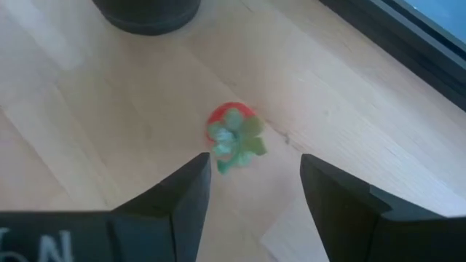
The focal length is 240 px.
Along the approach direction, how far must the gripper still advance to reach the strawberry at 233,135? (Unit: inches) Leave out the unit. 0.7
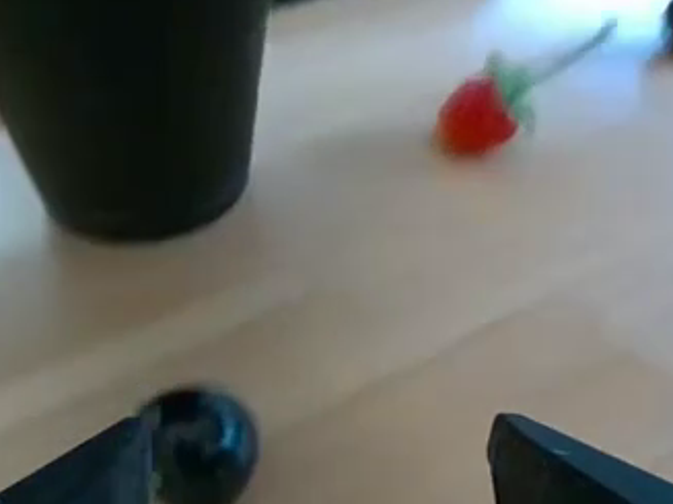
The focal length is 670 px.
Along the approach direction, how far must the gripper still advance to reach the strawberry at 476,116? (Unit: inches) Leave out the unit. 5.2
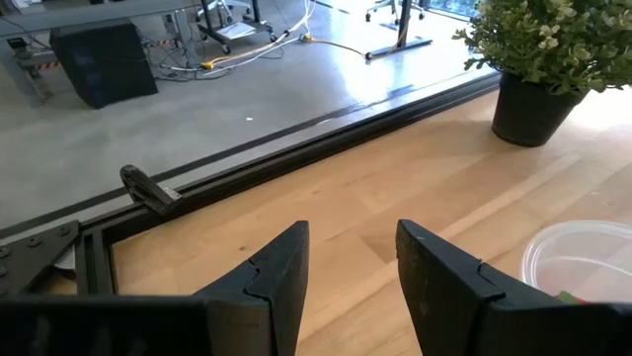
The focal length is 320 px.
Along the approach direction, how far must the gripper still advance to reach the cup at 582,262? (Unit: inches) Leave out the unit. 2.4
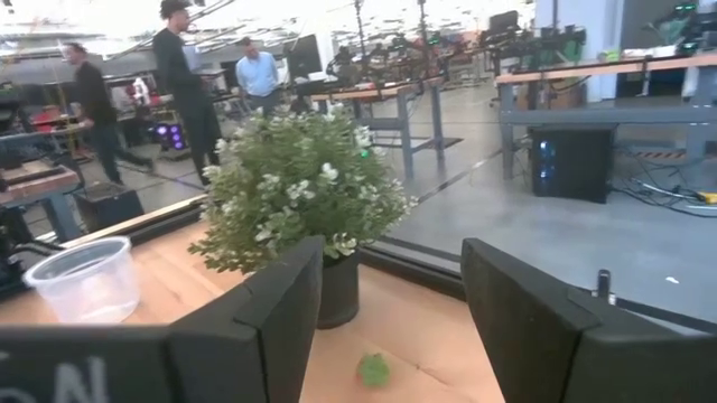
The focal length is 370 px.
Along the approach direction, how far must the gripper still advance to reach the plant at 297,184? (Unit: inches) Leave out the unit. 7.4
